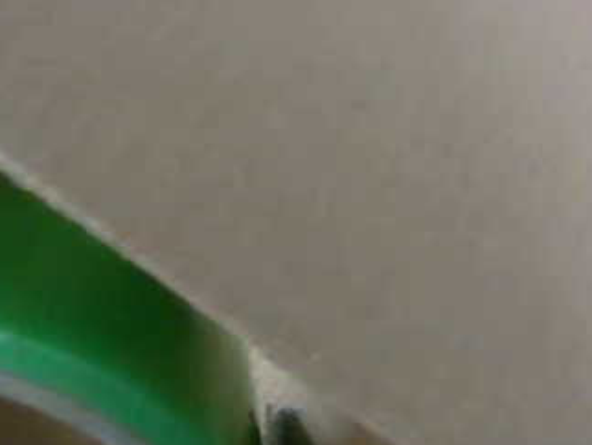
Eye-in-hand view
Q: Is the separation between the green-edged tape roll near <103, 352> and the tool tip below 67 mm?
A: yes
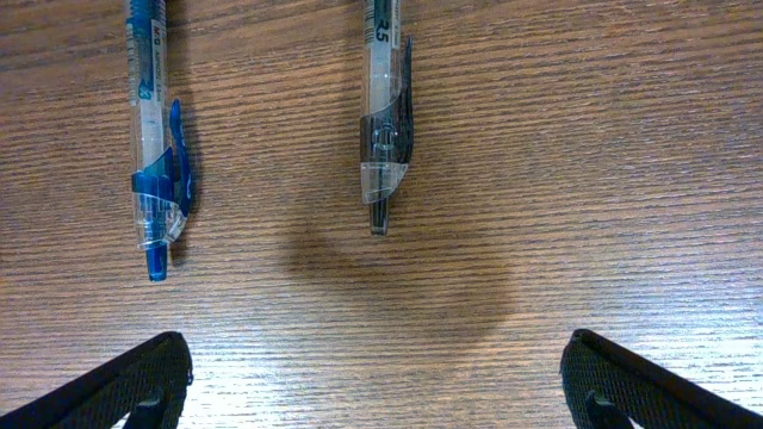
Q: Is the separation between the blue pen near <160, 212> and the tool tip below 50 mm?
A: no
